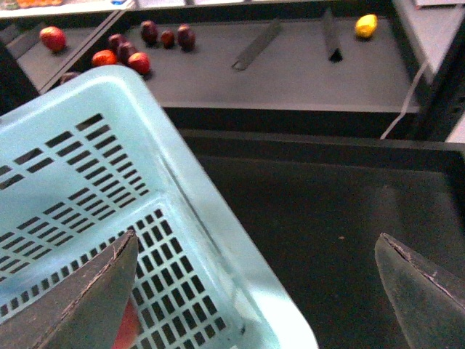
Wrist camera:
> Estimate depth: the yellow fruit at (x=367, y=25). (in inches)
40.2 in
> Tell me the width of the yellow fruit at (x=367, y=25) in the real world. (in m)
0.072 m
